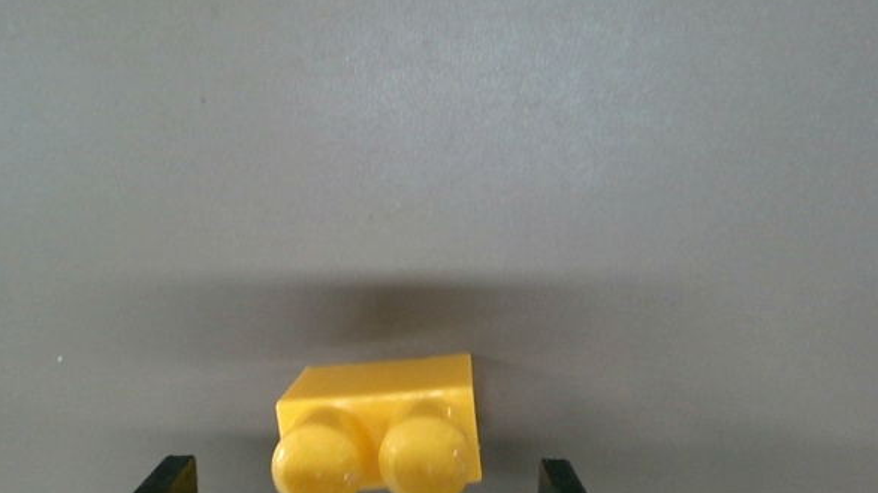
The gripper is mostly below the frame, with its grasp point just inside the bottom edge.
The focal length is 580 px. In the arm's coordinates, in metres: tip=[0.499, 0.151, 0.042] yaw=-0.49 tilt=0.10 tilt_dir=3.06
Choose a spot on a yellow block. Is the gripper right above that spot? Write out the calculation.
Yellow block: pixel (383, 425)
Going straight down, the gripper lands at: (372, 467)
Offset right in the image: about 0.002 m
Offset up in the image: about 0.008 m
Image right, in the arm's axes = (cos(yaw), sin(yaw)) = (cos(-0.49), sin(-0.49)) = (0.882, -0.471)
Image up, in the arm's axes = (-sin(yaw), cos(yaw)) = (0.471, 0.882)
Move = offset right * image right + offset up * image up = 0.002 * (0.882, -0.471) + 0.008 * (0.471, 0.882) = (0.006, 0.006) m
Goal = tip + move = (0.499, 0.151) + (0.006, 0.006) = (0.505, 0.157) m
Length of the move = sqrt(0.006^2 + 0.006^2) = 0.008 m
Lined up (within 0.02 m)? 0.008 < 0.02, so yes
